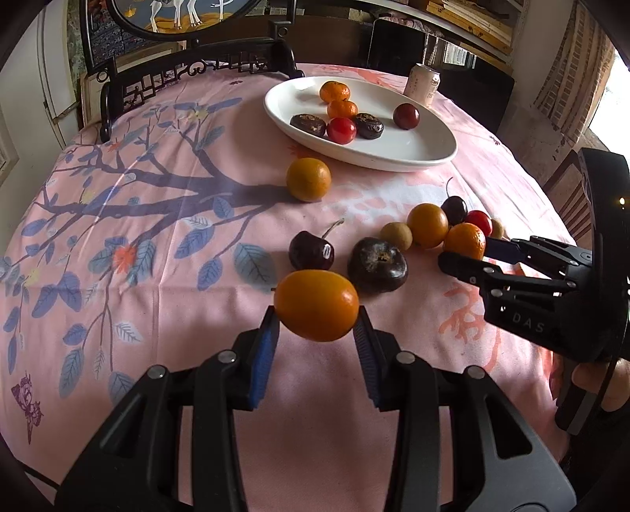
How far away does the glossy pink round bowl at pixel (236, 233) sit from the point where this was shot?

I can't tell, because I don't see any glossy pink round bowl.

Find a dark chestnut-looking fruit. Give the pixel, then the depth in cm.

(377, 265), 15.0 cm

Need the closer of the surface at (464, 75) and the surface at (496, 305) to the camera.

The surface at (496, 305)

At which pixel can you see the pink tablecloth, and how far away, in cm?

(158, 244), 15.9 cm

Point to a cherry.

(311, 250)

